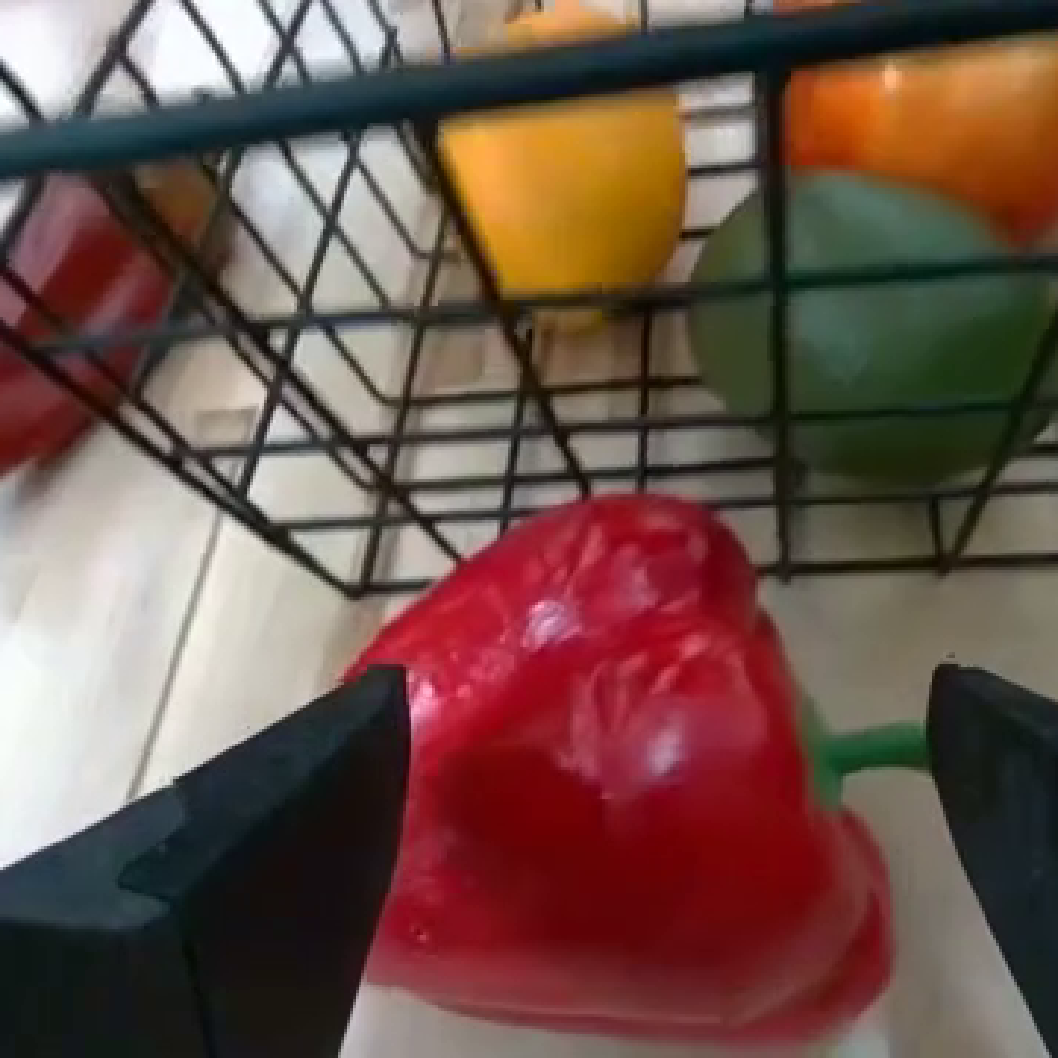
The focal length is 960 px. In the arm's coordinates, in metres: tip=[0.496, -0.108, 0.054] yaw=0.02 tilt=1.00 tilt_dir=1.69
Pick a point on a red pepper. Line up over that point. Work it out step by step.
Red pepper: at (624, 780)
Spot straight below the gripper: (675, 703)
Gap right in the image ≈ -0.005 m
Gap up in the image ≈ -0.012 m
Image right, in the arm's axes = (cos(yaw), sin(yaw)) = (cos(0.02), sin(0.02)) = (1.000, 0.020)
Image up, in the arm's axes = (-sin(yaw), cos(yaw)) = (-0.020, 1.000)
Move = gap right · image right + gap up · image up = -0.005 · (1.000, 0.020) + (-0.012) · (-0.020, 1.000) = (-0.005, -0.012) m
Target = tip + move = (0.496, -0.108) + (-0.005, -0.012) = (0.491, -0.120) m
Distance to move = √((-0.005)² + (-0.012)²) = 0.013 m
Lined up already (within 0.02 m)? 0.013 < 0.02, so yes
